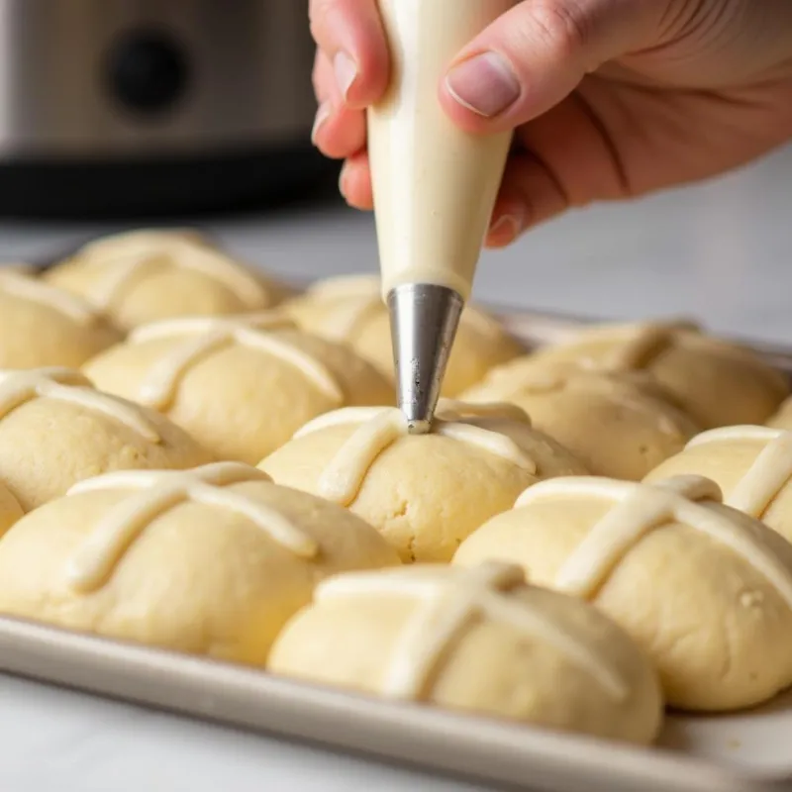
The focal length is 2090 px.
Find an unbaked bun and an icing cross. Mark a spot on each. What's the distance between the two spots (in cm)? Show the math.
Unbaked bun: at (474, 650), depth ≈ 38.9 cm
Icing cross: at (457, 616), depth ≈ 39.1 cm
Gap across the image ≈ 0.7 cm
Depth gap = 39.1 - 38.9 = 0.2 cm
Straight-line distance = √(gap across the image² + depth gap²) = √(0.7² + 0.2²) = 0.7 cm
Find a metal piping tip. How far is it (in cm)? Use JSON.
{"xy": [422, 346], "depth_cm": 46.0}
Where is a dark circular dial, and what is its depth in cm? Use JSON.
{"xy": [148, 71], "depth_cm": 83.8}
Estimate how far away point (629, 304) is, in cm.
80.3
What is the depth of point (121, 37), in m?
0.83
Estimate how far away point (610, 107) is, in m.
0.62
